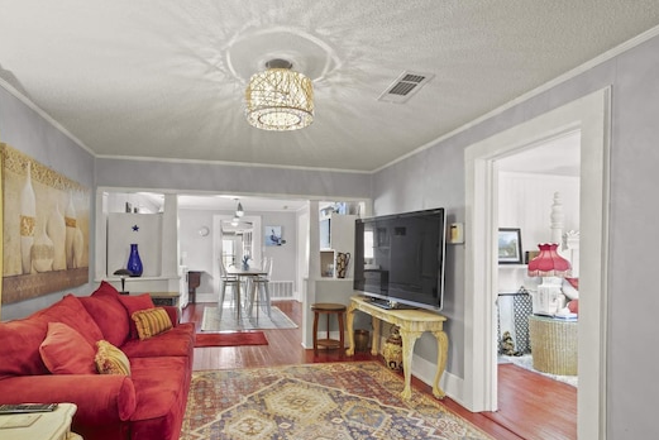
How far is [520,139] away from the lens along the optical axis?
2863 millimetres

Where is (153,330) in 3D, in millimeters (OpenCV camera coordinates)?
(-1570, 985, 3323)

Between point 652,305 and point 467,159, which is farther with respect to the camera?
point 467,159

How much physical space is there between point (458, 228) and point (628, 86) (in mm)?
1551

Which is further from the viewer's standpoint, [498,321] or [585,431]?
[498,321]

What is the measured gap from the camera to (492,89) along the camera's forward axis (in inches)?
107

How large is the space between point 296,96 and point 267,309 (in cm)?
592

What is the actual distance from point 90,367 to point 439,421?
2432 mm

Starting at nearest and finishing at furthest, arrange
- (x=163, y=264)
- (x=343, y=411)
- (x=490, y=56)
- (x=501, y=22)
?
(x=501, y=22), (x=490, y=56), (x=343, y=411), (x=163, y=264)

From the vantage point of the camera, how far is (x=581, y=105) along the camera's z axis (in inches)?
95.1

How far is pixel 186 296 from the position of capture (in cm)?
831

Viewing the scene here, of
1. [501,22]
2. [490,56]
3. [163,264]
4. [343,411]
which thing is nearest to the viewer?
[501,22]

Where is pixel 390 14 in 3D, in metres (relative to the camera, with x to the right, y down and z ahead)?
(0.26, -0.92, 1.82)

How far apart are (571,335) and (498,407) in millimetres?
1434

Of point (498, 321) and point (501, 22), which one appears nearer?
point (501, 22)

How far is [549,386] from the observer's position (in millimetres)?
3851

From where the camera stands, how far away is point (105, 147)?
159 inches

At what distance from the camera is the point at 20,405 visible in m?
1.38

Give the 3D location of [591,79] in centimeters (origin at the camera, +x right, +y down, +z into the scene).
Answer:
(148, -80, 238)

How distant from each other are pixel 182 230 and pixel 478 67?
801 centimetres

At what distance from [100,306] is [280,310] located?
5.31 m

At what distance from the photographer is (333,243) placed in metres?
5.31

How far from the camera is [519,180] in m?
5.28
